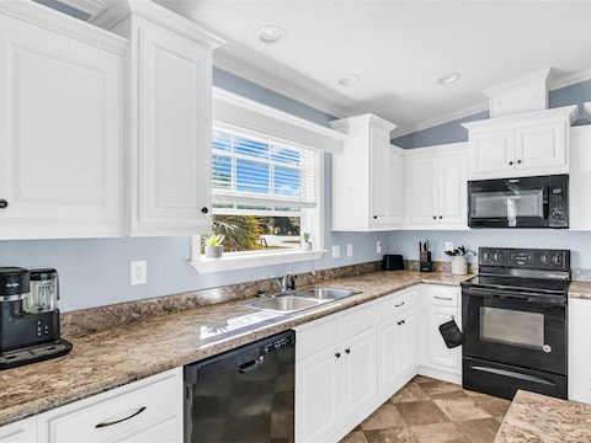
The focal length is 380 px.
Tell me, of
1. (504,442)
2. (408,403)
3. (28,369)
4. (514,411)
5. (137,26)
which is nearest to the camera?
(504,442)

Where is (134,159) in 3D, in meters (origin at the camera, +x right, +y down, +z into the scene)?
(-0.68, -0.26, 1.70)

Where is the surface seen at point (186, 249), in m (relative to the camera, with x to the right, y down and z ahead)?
(-0.62, 0.16, 2.29)

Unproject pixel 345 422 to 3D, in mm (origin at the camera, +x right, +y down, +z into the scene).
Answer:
(329, 1303, 2446)

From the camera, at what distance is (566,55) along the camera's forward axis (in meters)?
2.76

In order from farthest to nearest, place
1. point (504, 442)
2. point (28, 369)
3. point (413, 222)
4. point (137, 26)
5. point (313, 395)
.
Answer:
1. point (413, 222)
2. point (313, 395)
3. point (137, 26)
4. point (28, 369)
5. point (504, 442)

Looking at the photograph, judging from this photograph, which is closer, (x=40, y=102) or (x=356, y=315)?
(x=40, y=102)

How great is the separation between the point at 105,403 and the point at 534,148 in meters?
3.27

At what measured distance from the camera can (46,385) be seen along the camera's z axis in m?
1.26

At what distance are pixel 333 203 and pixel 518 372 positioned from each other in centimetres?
201

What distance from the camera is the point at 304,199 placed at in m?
3.19

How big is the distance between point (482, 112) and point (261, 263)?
2.70 m

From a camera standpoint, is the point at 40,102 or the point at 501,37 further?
the point at 501,37

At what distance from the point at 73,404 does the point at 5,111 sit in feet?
3.25

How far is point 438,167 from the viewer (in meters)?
3.63

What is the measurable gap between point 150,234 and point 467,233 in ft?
10.1

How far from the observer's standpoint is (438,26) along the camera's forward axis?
229 cm

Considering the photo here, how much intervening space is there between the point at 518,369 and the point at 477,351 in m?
0.32

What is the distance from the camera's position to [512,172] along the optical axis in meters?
3.05

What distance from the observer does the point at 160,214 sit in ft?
5.85

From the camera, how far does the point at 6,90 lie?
1401 mm

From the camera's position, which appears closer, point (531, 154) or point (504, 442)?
point (504, 442)

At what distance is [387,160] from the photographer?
346cm
